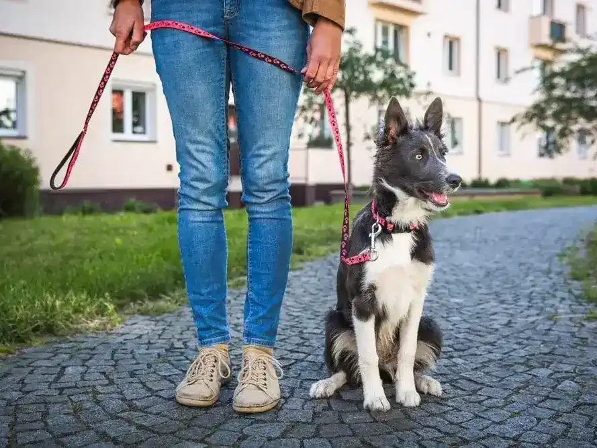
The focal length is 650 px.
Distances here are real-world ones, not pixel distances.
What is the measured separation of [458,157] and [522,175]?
185 inches

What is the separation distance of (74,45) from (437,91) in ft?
44.8

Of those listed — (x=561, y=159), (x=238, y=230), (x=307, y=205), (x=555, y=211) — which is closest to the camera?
(x=238, y=230)

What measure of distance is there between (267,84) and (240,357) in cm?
154

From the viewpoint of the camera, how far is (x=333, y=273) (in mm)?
6540

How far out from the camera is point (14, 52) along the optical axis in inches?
561

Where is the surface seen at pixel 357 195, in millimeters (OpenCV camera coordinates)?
(1511, -738, 16645)

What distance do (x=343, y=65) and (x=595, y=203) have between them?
28.4ft

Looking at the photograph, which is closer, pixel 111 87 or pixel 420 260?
pixel 420 260

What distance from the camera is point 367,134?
18329mm

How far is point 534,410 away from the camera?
2772 millimetres

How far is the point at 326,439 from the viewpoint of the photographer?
248cm

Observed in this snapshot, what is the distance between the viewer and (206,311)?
2949 mm

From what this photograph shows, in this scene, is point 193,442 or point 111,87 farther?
point 111,87

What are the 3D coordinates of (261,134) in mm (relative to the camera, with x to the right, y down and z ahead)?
(-161, -390, 2845)

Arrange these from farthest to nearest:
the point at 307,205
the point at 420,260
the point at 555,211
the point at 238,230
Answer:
1. the point at 307,205
2. the point at 555,211
3. the point at 238,230
4. the point at 420,260

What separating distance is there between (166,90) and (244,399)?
4.52 feet

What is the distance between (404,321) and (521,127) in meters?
25.8

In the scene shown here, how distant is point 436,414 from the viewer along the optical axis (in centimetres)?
275

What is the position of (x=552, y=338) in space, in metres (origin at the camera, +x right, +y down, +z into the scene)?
(1.57, 0.71, 4.02)

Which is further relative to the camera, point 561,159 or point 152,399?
point 561,159

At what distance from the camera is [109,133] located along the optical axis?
51.6 feet

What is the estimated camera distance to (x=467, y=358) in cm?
360
